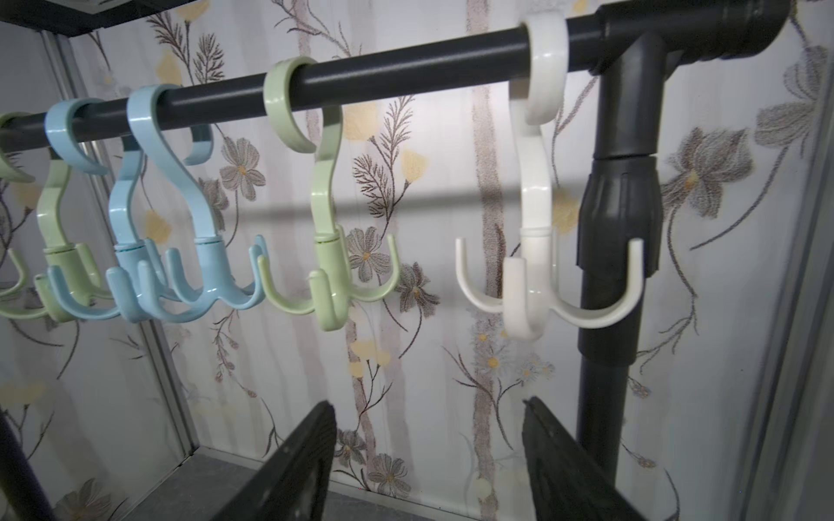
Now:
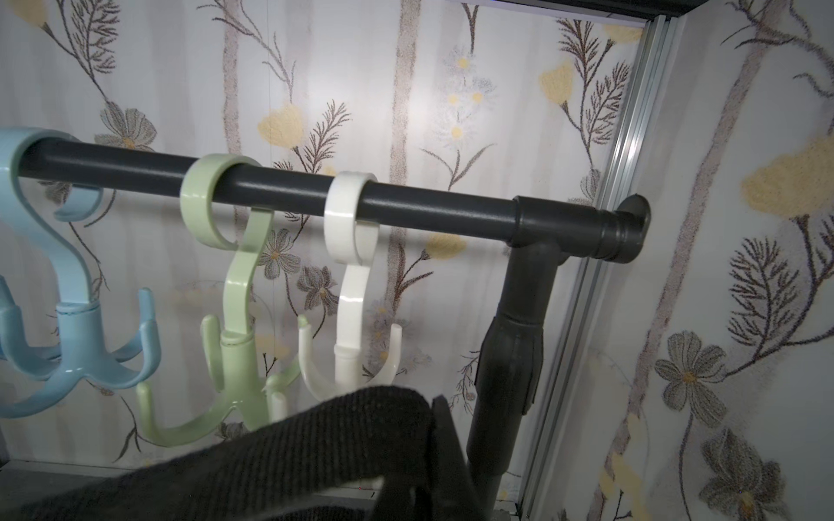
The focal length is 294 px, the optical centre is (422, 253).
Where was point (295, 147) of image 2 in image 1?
[371, 137]
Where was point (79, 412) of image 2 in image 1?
[236, 410]
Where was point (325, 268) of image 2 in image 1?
[415, 265]
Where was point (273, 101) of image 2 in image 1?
hidden
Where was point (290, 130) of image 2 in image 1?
[364, 119]
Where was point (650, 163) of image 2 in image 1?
out of view
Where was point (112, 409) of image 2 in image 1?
[256, 409]
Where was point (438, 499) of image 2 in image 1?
on the gripper
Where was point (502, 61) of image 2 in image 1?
out of view
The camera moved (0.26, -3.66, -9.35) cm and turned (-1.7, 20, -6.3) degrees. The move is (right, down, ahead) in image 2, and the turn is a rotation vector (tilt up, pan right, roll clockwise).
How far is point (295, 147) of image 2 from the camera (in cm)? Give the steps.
Same point in image 1: (371, 137)
Lens distortion: small
With the camera's turn undone = (371, 137) rotated by (1.7, -20, 6.3) degrees = (269, 99)
Parallax in y = 99 - 147 = -48 px
Pixels from centre = 99 - 253 = -154 px
Depth = (focal length · move down - pixels from centre · move ahead) / parallax = (294 · (-3.66) - (-154) · (-9.35)) / (-48) = (-1076.04 - 1439.9) / (-48) = -2515.94 / (-48) = 52.4 cm
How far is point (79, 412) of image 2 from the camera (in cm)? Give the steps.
Same point in image 1: (236, 410)
Lens distortion: small, but non-square pixels can throw off triangulation
Estimated depth ≈ 64.3 cm
